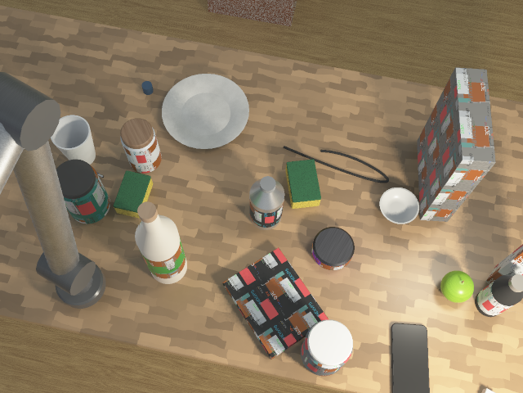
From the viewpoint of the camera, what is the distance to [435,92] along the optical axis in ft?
4.757

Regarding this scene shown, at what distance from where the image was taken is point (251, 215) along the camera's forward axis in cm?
128.0

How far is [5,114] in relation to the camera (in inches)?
28.95

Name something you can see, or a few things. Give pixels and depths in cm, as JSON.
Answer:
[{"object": "jar", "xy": [82, 191], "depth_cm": 117.6}]

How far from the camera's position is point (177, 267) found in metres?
1.188

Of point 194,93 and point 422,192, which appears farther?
point 194,93

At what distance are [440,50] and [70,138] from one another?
5.271 ft

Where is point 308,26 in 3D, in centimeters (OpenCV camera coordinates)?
(18.5, -66.9, 244.4)

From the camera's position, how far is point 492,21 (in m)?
2.473

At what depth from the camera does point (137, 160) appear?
4.225ft

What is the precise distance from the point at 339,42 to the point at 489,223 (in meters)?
1.293

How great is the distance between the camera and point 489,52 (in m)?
2.412

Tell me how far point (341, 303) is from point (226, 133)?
1.470 feet

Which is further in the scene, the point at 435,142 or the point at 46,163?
the point at 435,142

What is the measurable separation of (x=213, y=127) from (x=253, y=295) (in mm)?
401

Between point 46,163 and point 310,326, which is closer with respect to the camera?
point 46,163

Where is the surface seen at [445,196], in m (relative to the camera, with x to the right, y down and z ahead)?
(0.358, 0.001, 1.204)

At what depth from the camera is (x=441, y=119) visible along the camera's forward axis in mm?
1206
